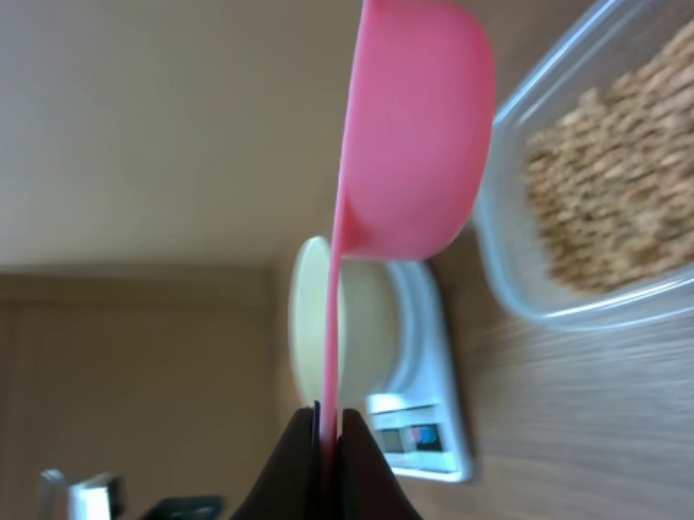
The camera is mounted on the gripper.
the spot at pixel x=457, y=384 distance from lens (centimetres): 40.2
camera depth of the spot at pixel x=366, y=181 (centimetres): 9.8
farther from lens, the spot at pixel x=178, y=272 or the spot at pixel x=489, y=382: spot at pixel x=178, y=272
